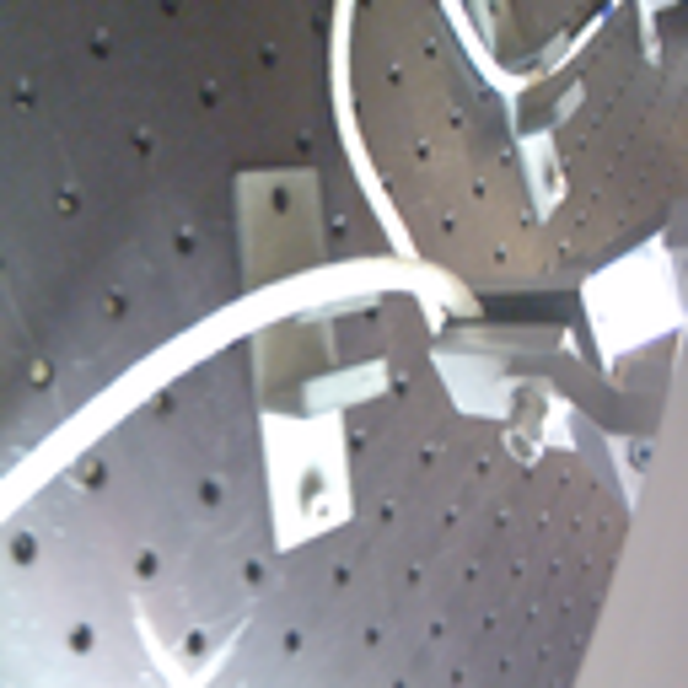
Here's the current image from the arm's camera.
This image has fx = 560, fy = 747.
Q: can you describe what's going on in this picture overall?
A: it's a slightly blurry view of a dark grey board full of holes, with several metal brackets or holders on it. white cables run across the scene, and one of them curves in from the left edge. a plain pale surface fills the lower right corner.
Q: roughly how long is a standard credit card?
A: about 8.6 cm
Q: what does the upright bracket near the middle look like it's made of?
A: it looks like it's made of bare, silvery metal.
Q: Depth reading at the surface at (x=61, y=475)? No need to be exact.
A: 14 cm.
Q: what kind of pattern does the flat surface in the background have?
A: it's covered in a regular grid of small round holes.
